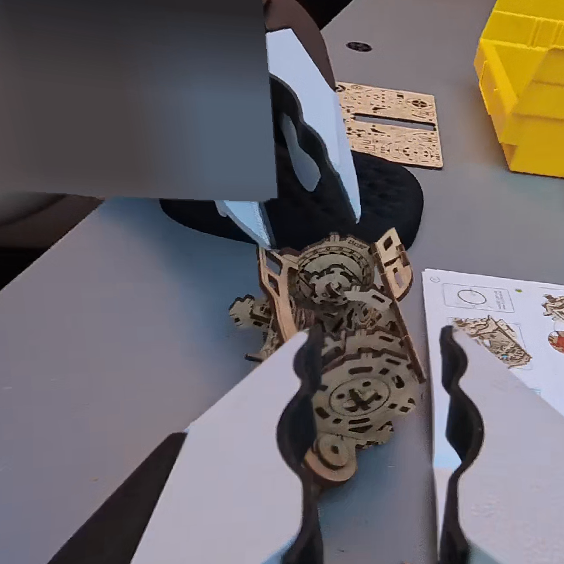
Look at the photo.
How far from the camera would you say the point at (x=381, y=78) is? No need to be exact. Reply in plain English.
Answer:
The image puts the point at (x=381, y=78) at a depth of 60 cm.
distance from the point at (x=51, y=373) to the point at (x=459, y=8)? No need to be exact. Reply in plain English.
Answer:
The actual distance between the point at (x=51, y=373) and the point at (x=459, y=8) is close to 91 cm.
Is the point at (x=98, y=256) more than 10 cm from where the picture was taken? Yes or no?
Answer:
Yes
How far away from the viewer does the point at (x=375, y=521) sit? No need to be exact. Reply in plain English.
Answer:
Judging by eye, the point at (x=375, y=521) is 18 cm from the camera.
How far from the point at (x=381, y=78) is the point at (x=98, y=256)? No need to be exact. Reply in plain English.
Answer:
The vector from the point at (x=98, y=256) to the point at (x=381, y=78) has a length of 41 cm.
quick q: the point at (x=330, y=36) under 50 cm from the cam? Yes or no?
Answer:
No
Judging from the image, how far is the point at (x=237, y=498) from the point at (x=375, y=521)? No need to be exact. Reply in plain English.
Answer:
The straight-line distance between the point at (x=237, y=498) and the point at (x=375, y=521) is 13 cm.
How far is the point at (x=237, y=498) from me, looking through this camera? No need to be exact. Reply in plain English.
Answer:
Looking through the camera, the point at (x=237, y=498) is about 8 cm away.
